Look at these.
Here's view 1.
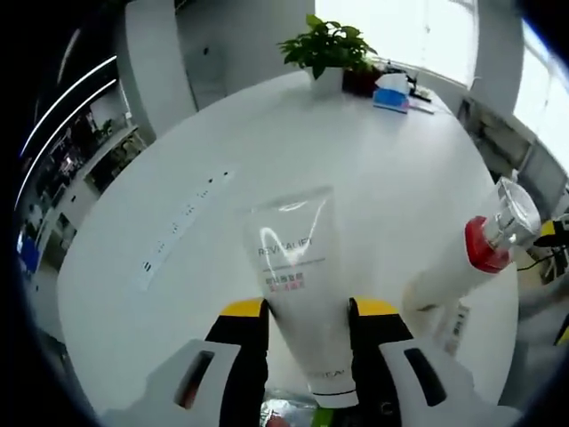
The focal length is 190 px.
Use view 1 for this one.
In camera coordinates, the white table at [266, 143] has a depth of 40.3 centimetres.
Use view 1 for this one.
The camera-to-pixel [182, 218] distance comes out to 27.8 centimetres.
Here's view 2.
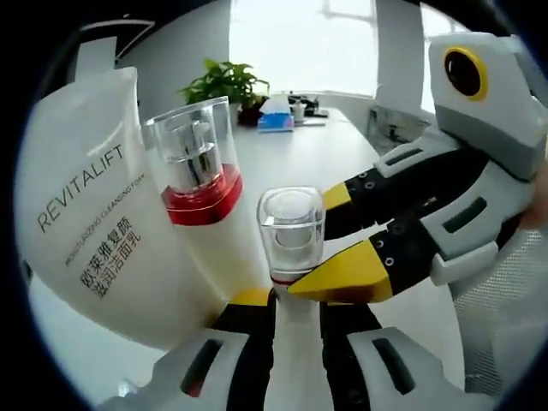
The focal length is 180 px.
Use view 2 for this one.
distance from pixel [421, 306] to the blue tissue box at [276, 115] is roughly 68.9 centimetres
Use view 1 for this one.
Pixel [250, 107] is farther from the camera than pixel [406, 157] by 26.2 centimetres.
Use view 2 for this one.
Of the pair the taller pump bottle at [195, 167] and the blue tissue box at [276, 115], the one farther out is the blue tissue box.
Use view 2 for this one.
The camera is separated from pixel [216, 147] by 7.1 centimetres.
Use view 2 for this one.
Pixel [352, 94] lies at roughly 168.0 centimetres from the camera.
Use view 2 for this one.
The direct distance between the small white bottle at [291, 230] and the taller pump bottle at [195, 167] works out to 4.8 centimetres.
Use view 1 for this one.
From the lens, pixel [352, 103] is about 56.8 centimetres away.
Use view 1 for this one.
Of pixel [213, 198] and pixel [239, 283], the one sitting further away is pixel [213, 198].
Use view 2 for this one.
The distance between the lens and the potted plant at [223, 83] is 59.6 centimetres.
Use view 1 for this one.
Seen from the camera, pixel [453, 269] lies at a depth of 19.1 centimetres.
